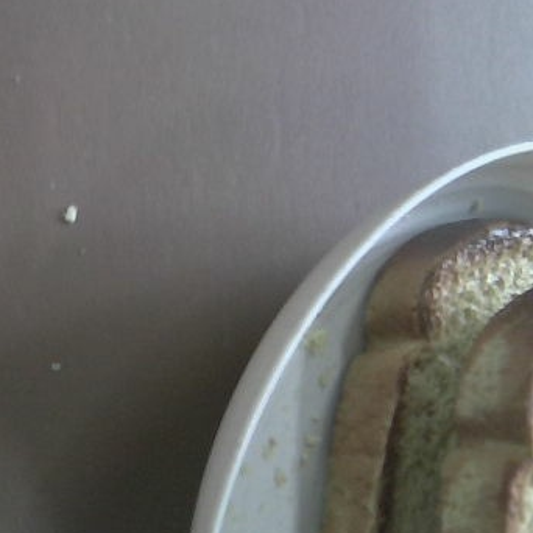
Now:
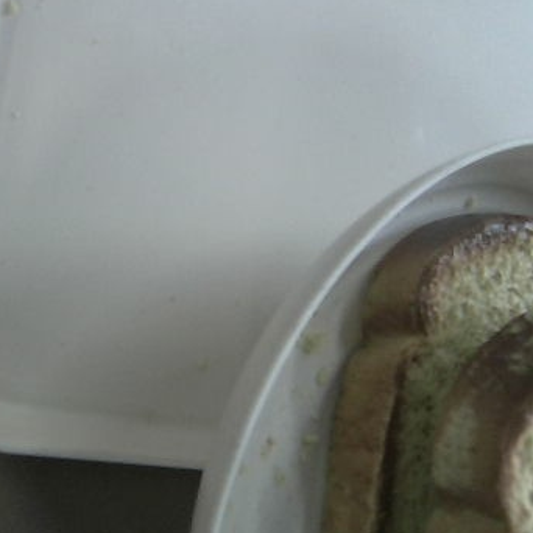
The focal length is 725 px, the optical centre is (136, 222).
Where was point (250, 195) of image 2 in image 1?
out of view
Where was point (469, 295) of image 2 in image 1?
moved
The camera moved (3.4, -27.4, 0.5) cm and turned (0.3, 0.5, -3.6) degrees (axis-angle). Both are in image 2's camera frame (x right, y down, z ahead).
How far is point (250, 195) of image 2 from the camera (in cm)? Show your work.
Same point in image 1: out of view, so can't triangulate
Estimated depth ~ 22.1 cm
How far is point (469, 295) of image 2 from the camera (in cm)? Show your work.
Same point in image 1: it moved, so can't triangulate
Estimated depth ~ 17.5 cm
